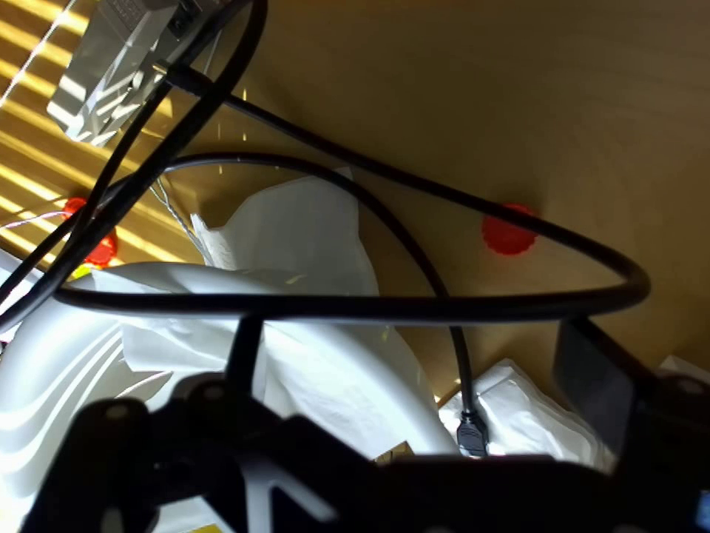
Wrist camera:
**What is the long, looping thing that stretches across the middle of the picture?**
It is a black cable.

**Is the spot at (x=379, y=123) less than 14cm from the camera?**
no

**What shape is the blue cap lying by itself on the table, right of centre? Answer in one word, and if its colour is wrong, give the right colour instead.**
Red

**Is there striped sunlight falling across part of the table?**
Yes, bright stripes of light fall across the table.

